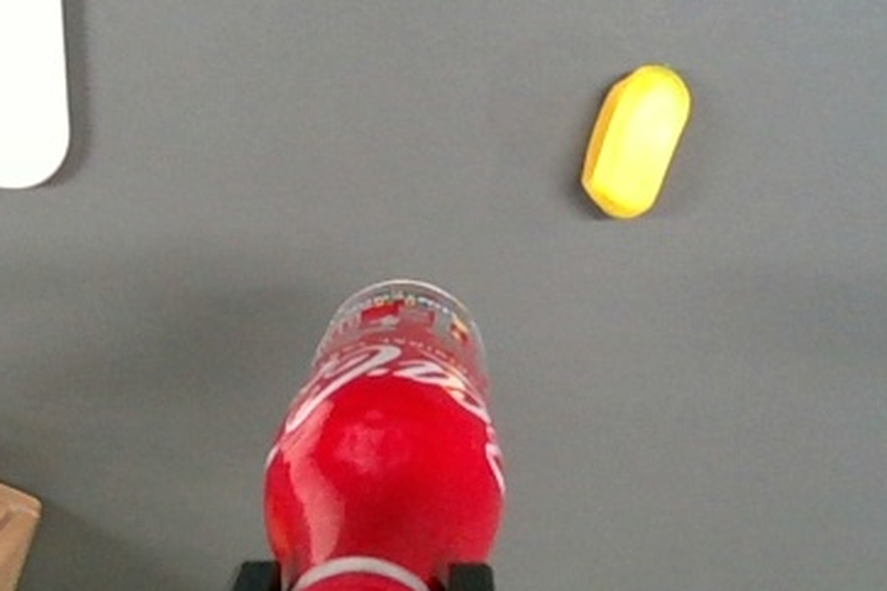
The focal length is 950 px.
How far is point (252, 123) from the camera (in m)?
0.538
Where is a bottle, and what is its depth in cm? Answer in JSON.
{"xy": [384, 487], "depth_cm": 16.3}
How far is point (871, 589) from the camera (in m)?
0.627
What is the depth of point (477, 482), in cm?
17.5
